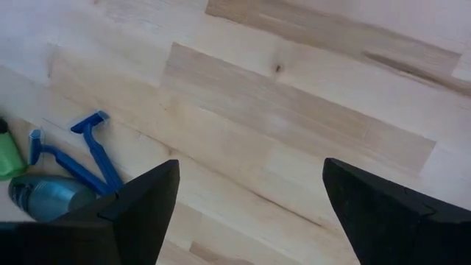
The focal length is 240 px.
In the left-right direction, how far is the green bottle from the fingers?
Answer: left 254 mm
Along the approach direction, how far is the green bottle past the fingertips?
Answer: about 135 mm
